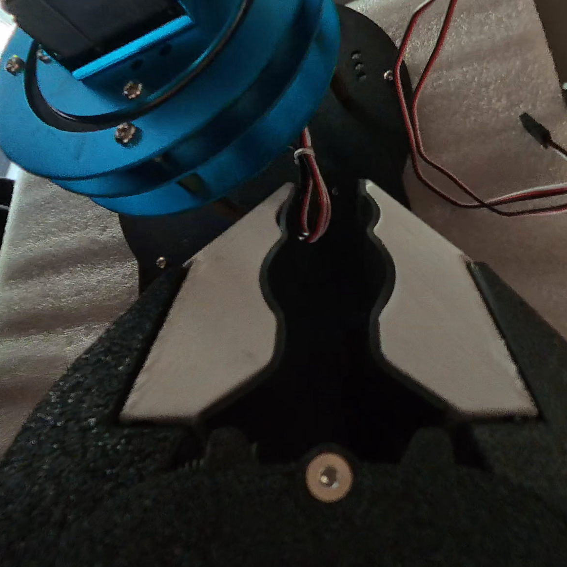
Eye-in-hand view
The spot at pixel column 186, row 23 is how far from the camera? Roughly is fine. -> 11 cm
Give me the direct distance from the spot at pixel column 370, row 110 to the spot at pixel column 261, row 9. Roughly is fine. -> 7 cm
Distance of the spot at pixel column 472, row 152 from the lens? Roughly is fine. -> 14 cm
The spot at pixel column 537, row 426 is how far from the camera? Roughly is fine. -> 6 cm
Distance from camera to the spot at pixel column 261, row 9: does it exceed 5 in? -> no
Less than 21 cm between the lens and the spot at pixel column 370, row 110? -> yes
